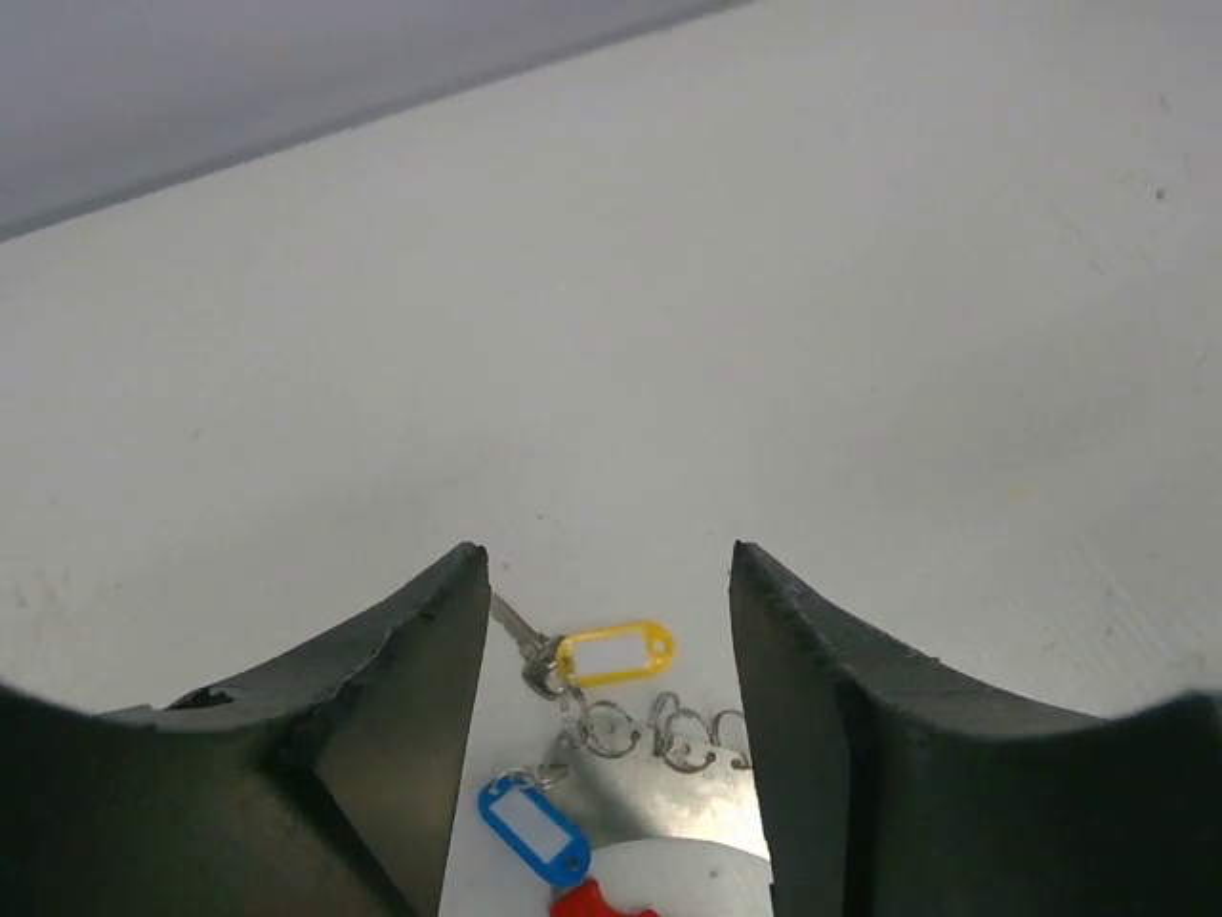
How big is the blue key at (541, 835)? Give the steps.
Actual size ≈ 4.7 cm
Edge pixels: (490, 784), (583, 877)
Size in pixels = √((583 - 490)² + (877 - 784)²) = 132 px
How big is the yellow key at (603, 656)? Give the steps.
Actual size ≈ 4.9 cm
Edge pixels: (557, 665), (675, 643)
Size in pixels = √((675 - 557)² + (665 - 643)²) = 120 px
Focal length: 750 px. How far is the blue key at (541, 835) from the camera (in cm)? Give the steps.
Distance = focal length · actual size / size in pixels = 750 · 4.7 / 132 = 26.7 cm
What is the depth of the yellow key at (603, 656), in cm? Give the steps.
Distance = focal length · actual size / size in pixels = 750 · 4.9 / 120 = 30.6 cm
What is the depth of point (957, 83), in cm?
46.4
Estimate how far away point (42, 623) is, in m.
0.320
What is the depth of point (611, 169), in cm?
43.5
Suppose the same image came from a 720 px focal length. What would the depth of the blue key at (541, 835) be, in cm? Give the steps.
Distance = focal length · actual size / size in pixels = 720 · 4.7 / 132 = 25.6 cm
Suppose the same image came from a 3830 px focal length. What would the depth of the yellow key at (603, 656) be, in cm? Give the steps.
Distance = focal length · actual size / size in pixels = 3830 · 4.9 / 120 = 156.4 cm
